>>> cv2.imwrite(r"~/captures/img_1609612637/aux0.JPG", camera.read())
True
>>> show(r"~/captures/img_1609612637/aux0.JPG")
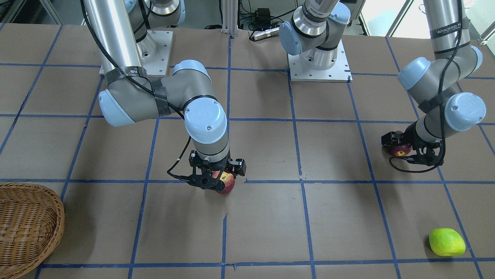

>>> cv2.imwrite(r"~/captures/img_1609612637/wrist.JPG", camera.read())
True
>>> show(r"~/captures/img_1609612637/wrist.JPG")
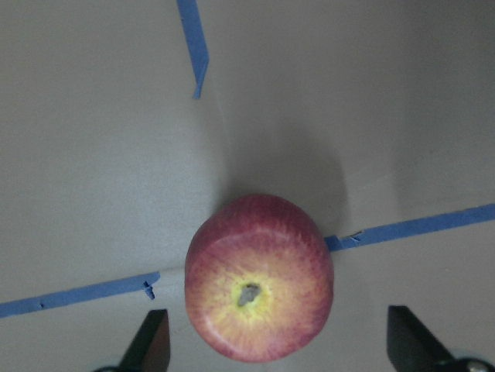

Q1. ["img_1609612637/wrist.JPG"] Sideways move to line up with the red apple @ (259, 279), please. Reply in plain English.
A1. Measured left/right from the fingertips, the red apple @ (259, 279) sits 0.7 cm to the left.

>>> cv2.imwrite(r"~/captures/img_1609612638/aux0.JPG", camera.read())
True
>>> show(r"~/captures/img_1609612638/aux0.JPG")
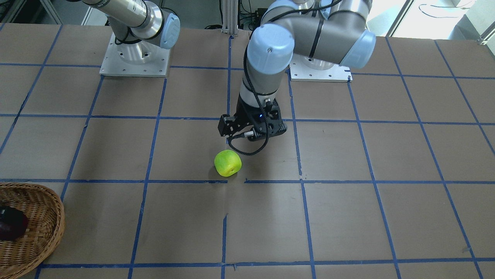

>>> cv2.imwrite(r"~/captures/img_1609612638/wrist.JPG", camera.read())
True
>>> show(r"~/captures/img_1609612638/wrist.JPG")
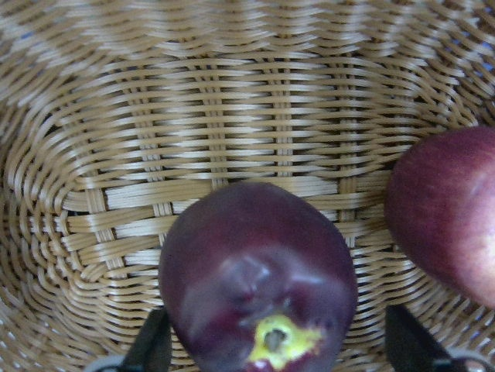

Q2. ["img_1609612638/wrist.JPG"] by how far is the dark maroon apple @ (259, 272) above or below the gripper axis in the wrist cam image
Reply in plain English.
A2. Viewed through the wrist-mounted camera, the dark maroon apple @ (259, 272) is displaced vertically from the gripper's boresight by 3.6 cm up.

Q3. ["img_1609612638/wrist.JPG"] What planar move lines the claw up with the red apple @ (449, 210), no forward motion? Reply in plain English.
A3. The end effector points straight at the red apple @ (449, 210) after shifting 6.6 cm to the right and 5.0 cm up.

